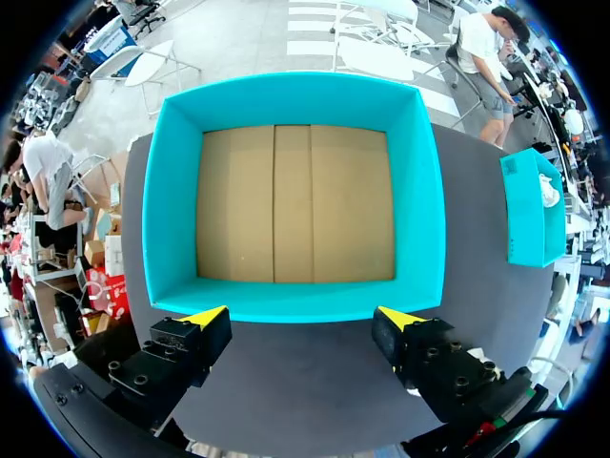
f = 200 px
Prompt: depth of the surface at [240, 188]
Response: 33.1cm

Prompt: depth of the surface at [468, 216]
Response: 34.1cm

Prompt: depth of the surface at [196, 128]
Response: 30.1cm

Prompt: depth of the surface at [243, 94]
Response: 23.4cm

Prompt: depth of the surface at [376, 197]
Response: 33.4cm

